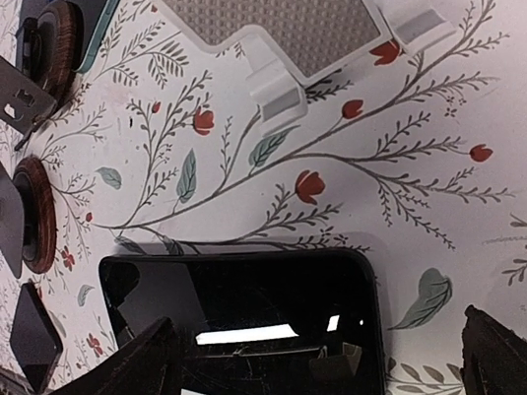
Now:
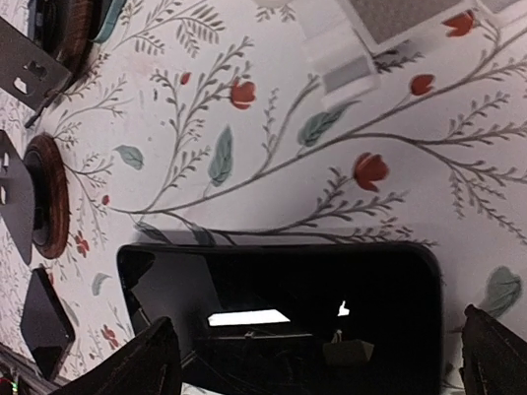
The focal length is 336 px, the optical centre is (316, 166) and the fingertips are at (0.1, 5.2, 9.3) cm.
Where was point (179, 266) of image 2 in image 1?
[156, 274]
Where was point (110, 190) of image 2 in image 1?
[93, 208]
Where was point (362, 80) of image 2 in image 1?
[288, 110]
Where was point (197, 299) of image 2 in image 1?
[170, 303]
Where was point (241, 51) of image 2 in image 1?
[202, 83]
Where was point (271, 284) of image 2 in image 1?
[234, 290]
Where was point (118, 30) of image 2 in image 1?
[98, 61]
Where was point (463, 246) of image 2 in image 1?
[394, 251]
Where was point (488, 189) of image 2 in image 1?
[413, 199]
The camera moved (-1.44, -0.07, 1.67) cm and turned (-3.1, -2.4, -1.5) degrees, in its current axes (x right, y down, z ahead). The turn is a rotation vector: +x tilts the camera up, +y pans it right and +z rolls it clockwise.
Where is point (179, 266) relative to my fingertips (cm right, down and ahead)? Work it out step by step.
In image 1: (156, 274)
Lens distortion: too large to triangulate
Estimated depth: about 12.8 cm
Right of the camera: about -5.7 cm
Down from the camera: about 4.2 cm
From the fingertips = (right, down, depth) - fingertips = (-5.7, 4.2, 12.8) - (0.1, 5.2, 9.3) = (-5.8, -1.0, 3.5) cm
Between the fingers? no
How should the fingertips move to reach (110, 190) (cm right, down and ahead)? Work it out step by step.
In image 1: (93, 208)
Lens distortion: too large to triangulate
Estimated depth: about 15.7 cm
Right of the camera: about -11.1 cm
Down from the camera: about 1.3 cm
From the fingertips = (right, down, depth) - fingertips = (-11.1, 1.3, 15.7) - (0.1, 5.2, 9.3) = (-11.2, -3.9, 6.4) cm
Between the fingers? no
